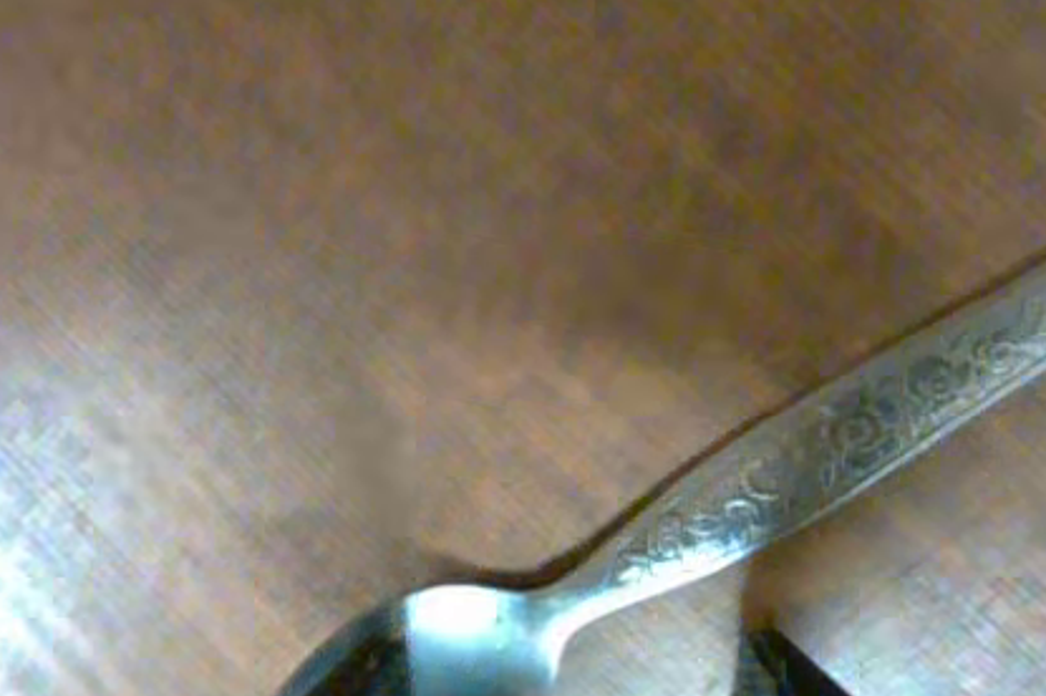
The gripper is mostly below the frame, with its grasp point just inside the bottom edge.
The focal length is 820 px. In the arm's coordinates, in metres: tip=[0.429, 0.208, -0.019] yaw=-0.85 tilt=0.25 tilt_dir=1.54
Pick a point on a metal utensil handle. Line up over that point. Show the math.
Metal utensil handle: at (855, 432)
Spot straight below the gripper: (572, 677)
Gap right in the image: about 0.026 m
Gap up in the image: about 0.036 m
Image right, in the arm's axes = (cos(yaw), sin(yaw)) = (cos(-0.85), sin(-0.85)) = (0.660, -0.751)
Image up, in the arm's axes = (-sin(yaw), cos(yaw)) = (0.751, 0.660)
Move = gap right * image right + gap up * image up = 0.026 * (0.660, -0.751) + 0.036 * (0.751, 0.660) = (0.044, 0.004) m
Goal = tip + move = (0.429, 0.208) + (0.044, 0.004) = (0.473, 0.212) m
Length of the move = sqrt(0.044^2 + 0.004^2) = 0.044 m
Lined up already (within 0.02 m)? 0.044 >= 0.02, so no
